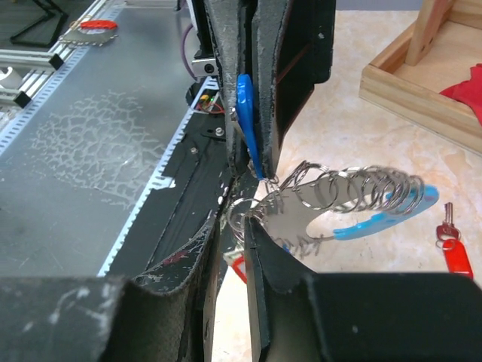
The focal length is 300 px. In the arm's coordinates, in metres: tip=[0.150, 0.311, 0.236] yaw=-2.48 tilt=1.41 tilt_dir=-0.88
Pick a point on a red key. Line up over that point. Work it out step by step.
Red key: pixel (456, 256)
Going straight down, the gripper lands at: (270, 299)
Error right in the image: about 0.208 m
Error up in the image: about 0.037 m
Image right, in the arm's axes = (cos(yaw), sin(yaw)) = (cos(-2.48), sin(-2.48)) = (-0.789, -0.614)
Image up, in the arm's axes = (-sin(yaw), cos(yaw)) = (0.614, -0.789)
Move = error right * image right + error up * image up = 0.208 * (-0.789, -0.614) + 0.037 * (0.614, -0.789) = (-0.141, -0.157) m
New position = tip + move = (0.150, 0.311) + (-0.141, -0.157) = (0.009, 0.154) m
Distance to move = sqrt((-0.141)^2 + (-0.157)^2) = 0.211 m
Already lined up (within 0.02 m)? 0.211 >= 0.02, so no
